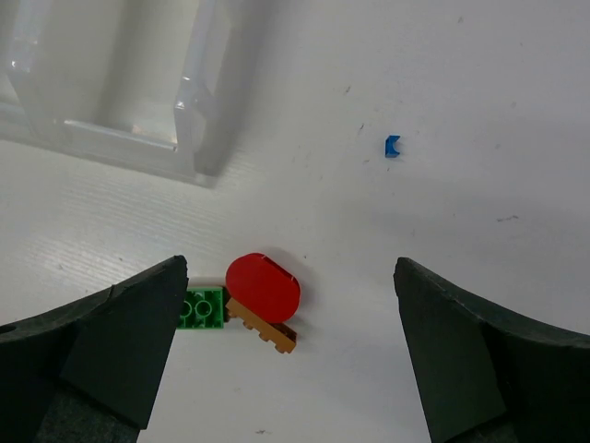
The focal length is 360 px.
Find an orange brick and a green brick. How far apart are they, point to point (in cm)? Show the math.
Orange brick: at (262, 330), depth: about 28.5 cm
Green brick: at (204, 308), depth: about 29.2 cm
Difference across the image: about 5.0 cm
Depth difference = 29.2 - 28.5 = 0.7 cm
Straight-line distance = sqrt(difference across the image^2 + depth difference^2) = sqrt(5.0^2 + 0.7^2) = 5.0 cm
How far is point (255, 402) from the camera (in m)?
0.314
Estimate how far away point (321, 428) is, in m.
0.313
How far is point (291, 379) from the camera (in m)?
0.314
